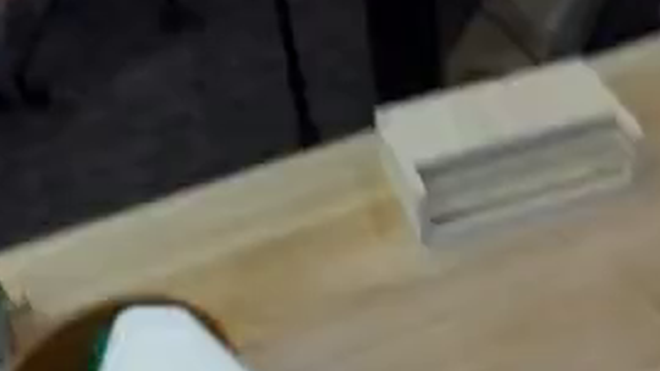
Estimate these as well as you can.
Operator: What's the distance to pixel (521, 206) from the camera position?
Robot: around 68.8 cm
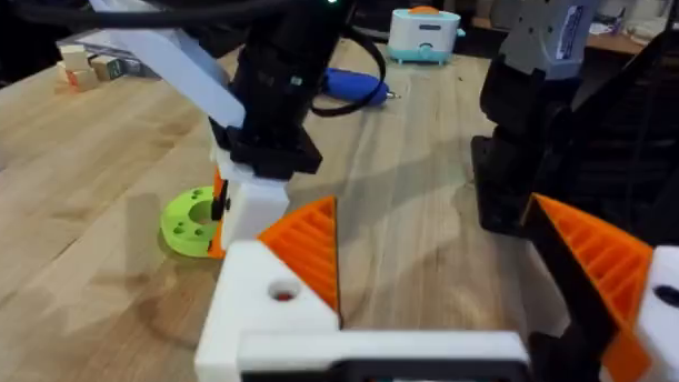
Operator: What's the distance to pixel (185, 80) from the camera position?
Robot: around 23.1 cm
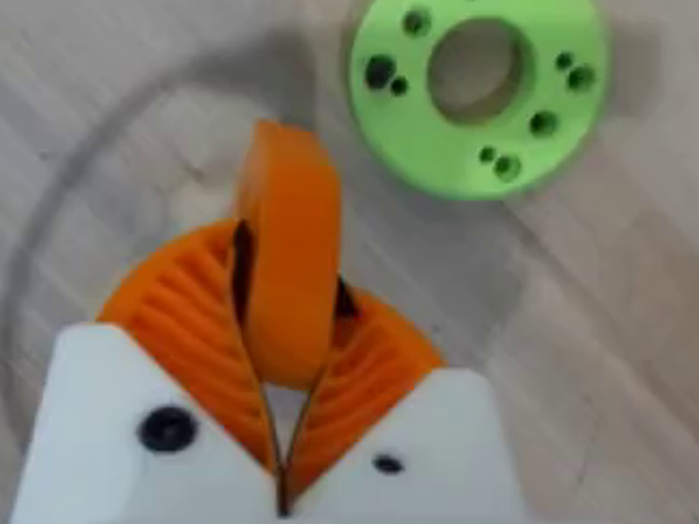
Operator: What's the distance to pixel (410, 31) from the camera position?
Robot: around 27.5 cm
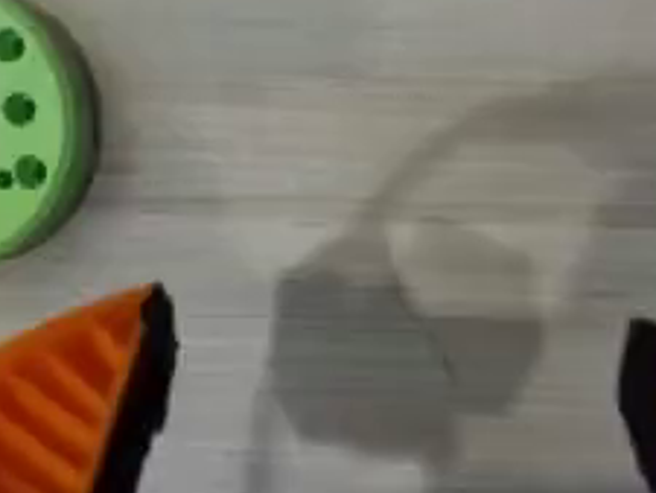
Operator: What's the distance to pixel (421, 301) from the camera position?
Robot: around 33.0 cm
